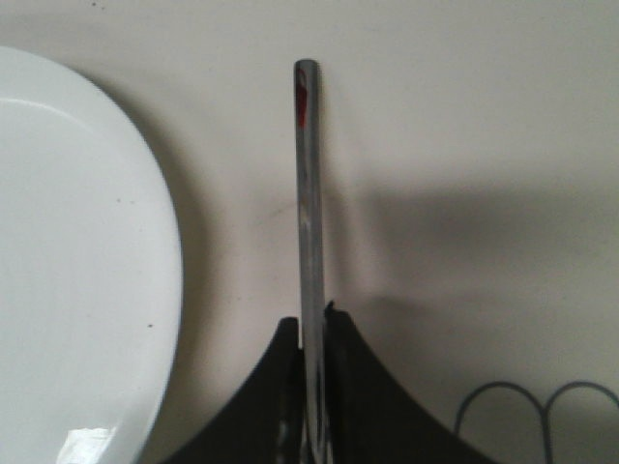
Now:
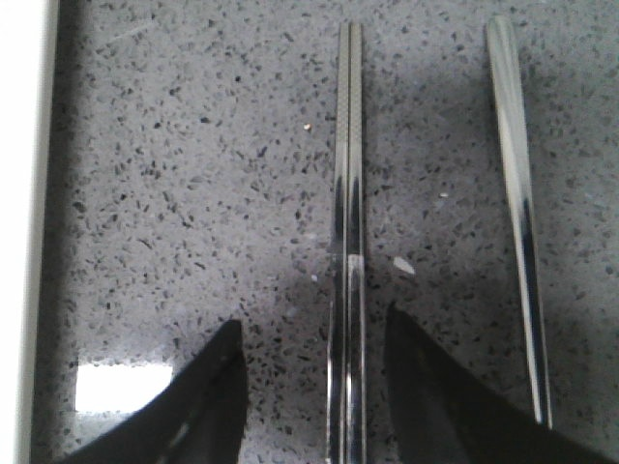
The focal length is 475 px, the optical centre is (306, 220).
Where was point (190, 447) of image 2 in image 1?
on the gripper
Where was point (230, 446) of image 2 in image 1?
on the gripper
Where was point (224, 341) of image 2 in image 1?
on the gripper
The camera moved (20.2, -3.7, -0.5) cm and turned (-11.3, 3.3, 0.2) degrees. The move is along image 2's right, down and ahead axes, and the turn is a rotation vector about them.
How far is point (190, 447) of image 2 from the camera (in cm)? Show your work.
In image 1: it moves with the camera, so can't triangulate
Depth by eye: about 6.6 cm
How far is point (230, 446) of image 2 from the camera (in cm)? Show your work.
In image 1: it moves with the camera, so can't triangulate
Depth by eye: about 9.2 cm
